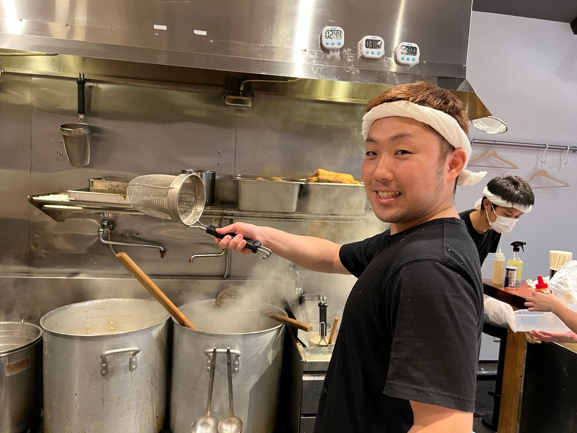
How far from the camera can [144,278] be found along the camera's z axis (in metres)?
1.80

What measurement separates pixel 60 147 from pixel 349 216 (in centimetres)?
164

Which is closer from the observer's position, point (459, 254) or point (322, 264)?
point (459, 254)

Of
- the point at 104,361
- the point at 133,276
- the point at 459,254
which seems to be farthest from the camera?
the point at 133,276

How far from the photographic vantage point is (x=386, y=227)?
95.0 inches

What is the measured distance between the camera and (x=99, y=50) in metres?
1.65

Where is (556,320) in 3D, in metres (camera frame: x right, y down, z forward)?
(1.41, 0.54, 2.11)

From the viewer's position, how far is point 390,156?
83 centimetres

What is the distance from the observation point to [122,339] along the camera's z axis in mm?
1739

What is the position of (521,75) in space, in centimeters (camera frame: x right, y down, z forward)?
(175, -106, 300)

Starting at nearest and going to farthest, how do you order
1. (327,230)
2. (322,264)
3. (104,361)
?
(322,264), (104,361), (327,230)

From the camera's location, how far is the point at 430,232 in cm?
79

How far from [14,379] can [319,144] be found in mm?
1963

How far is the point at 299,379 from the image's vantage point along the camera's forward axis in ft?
5.99

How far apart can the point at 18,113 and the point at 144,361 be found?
150 cm

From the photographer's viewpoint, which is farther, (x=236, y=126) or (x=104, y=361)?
(x=236, y=126)

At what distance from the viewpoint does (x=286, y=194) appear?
209 cm

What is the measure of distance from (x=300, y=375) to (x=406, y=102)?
1.39 m

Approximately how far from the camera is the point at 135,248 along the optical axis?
234cm

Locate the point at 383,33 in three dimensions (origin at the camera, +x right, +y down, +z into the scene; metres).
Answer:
(0.47, -0.91, 2.00)

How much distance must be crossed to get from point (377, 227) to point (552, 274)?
114 centimetres

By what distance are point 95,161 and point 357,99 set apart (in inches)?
62.1
